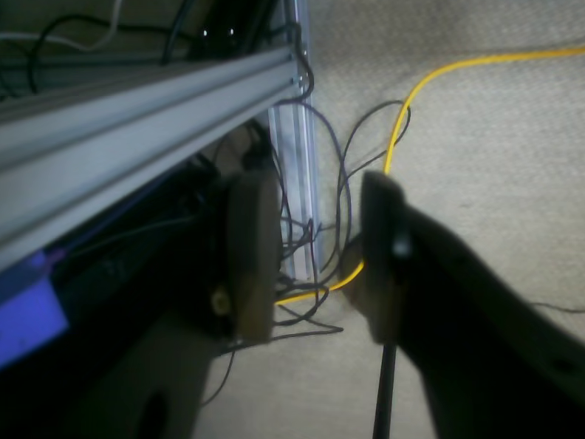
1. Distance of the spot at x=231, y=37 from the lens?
44.5 cm
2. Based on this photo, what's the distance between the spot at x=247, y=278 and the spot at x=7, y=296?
13.9 cm
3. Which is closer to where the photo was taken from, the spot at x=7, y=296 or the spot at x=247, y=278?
the spot at x=247, y=278
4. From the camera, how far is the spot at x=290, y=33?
54.4 cm
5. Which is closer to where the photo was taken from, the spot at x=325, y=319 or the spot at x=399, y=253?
the spot at x=399, y=253
